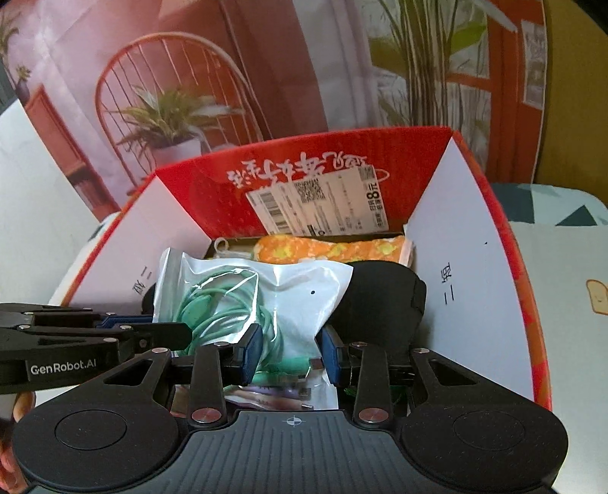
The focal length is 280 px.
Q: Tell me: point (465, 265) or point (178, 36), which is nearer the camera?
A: point (465, 265)
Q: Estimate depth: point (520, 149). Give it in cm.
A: 34.1 cm
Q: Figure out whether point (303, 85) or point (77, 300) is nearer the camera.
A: point (77, 300)
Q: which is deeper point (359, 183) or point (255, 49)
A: point (255, 49)
